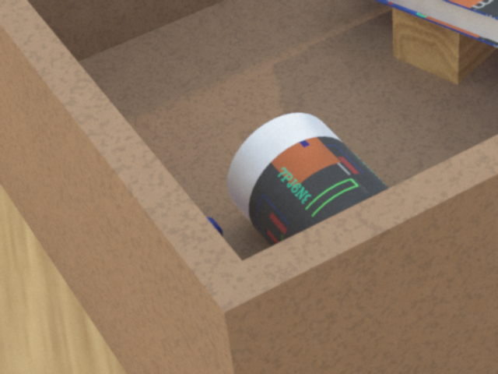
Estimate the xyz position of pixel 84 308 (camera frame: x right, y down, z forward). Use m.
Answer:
(-0.057, 0.042, 0.444)

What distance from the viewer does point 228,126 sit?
0.503m

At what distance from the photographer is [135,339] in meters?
0.384

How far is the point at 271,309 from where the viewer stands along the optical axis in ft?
0.948

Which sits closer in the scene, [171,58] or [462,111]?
[462,111]

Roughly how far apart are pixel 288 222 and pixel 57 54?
0.103 meters

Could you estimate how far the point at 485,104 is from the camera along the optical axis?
49.9 centimetres

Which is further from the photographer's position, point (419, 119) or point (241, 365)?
point (419, 119)

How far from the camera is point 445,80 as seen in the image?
511 mm

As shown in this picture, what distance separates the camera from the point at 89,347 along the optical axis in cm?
43.3

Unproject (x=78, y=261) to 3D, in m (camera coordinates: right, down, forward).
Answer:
(-0.055, 0.024, 0.414)

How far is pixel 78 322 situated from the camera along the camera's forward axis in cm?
44.1

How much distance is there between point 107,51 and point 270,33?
2.74 inches

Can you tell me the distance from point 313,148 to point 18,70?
0.107 m

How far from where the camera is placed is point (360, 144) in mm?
488

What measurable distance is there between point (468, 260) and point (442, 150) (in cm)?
16.7

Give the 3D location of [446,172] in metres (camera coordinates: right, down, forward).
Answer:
(0.047, -0.003, 0.306)

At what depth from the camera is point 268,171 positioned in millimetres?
427

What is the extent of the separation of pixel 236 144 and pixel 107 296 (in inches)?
4.65

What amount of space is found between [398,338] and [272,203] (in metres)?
0.108

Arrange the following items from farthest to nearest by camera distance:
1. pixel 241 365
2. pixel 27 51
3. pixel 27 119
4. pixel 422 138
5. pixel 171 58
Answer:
pixel 171 58
pixel 422 138
pixel 27 119
pixel 27 51
pixel 241 365

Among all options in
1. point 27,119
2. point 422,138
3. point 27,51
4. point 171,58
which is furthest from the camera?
point 171,58
